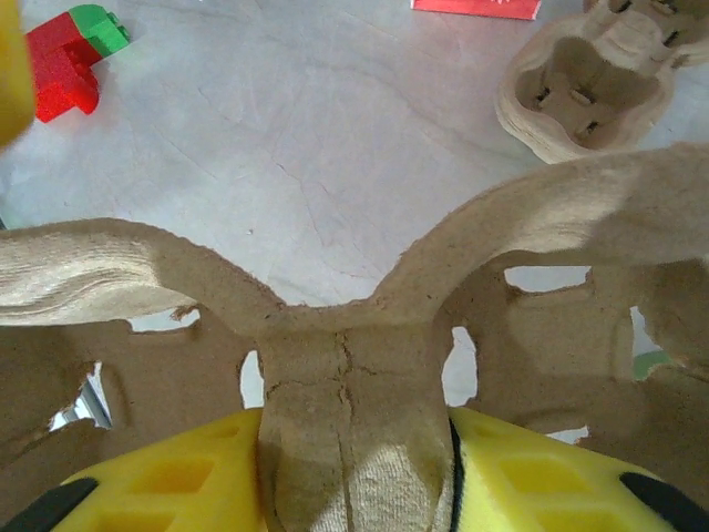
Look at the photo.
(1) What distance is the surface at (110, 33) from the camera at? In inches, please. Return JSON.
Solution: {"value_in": 15.7}
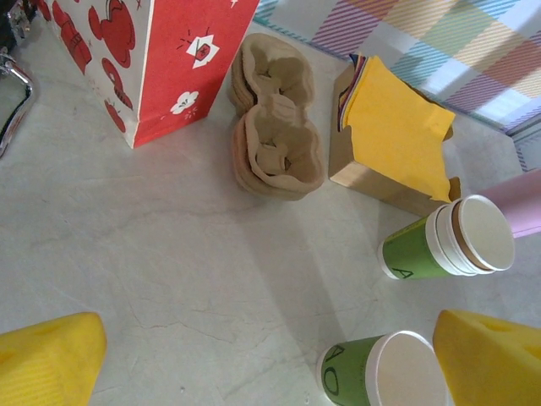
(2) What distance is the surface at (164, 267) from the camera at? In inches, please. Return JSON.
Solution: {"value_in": 13.5}
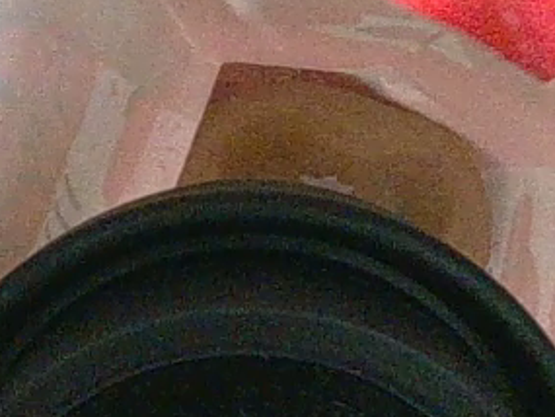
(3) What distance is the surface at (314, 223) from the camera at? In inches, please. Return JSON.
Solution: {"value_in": 3.4}
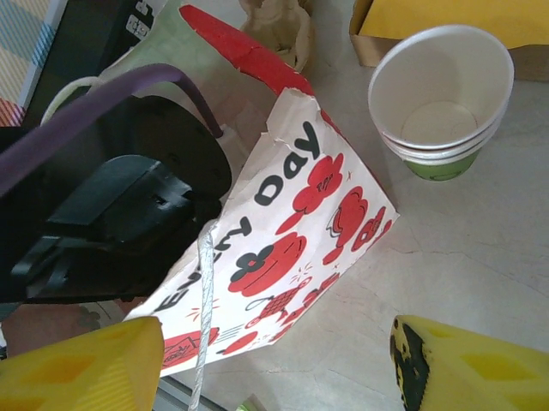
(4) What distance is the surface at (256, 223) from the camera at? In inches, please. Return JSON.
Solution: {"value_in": 6.2}
